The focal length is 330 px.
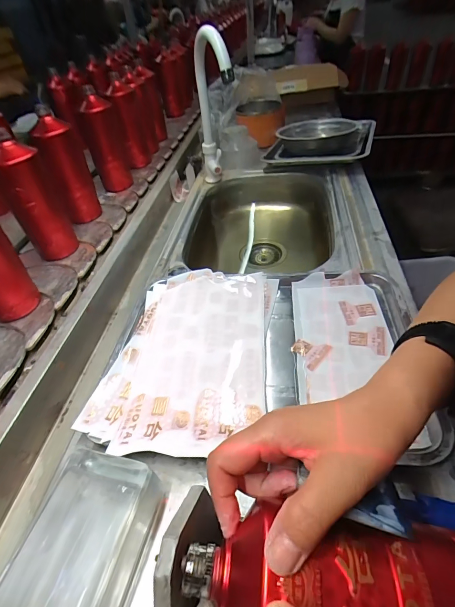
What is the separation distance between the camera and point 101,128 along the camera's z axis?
29.81 inches

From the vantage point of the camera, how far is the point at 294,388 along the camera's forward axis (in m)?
0.393

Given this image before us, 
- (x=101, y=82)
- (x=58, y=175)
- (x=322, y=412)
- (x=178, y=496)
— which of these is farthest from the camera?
(x=101, y=82)

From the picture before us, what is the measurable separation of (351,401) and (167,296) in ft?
1.221

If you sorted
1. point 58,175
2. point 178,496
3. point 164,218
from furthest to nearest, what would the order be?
point 164,218 → point 58,175 → point 178,496

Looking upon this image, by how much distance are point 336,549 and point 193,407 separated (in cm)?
23.3

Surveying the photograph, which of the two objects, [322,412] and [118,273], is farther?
[118,273]

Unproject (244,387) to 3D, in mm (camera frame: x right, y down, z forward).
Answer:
(21, 100, 396)

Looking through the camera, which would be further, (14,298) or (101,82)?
(101,82)

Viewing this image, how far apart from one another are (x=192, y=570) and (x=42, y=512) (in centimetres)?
17.9

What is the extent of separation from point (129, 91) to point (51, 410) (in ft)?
2.602

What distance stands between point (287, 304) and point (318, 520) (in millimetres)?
356

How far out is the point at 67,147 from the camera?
2.105 feet

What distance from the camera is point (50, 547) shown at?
268 millimetres

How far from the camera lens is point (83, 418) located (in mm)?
380

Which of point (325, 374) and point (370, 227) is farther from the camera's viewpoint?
point (370, 227)

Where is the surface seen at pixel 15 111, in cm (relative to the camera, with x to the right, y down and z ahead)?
(-100.9, -90.9, 157.3)

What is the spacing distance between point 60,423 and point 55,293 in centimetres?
21.3

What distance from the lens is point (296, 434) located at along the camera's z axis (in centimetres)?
20.0

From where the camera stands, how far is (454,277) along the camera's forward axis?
33.1cm

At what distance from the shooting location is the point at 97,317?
1.850 ft

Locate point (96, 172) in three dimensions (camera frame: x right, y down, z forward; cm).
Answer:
(-33.3, -33.1, 84.2)

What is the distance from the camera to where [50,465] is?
1.312 feet
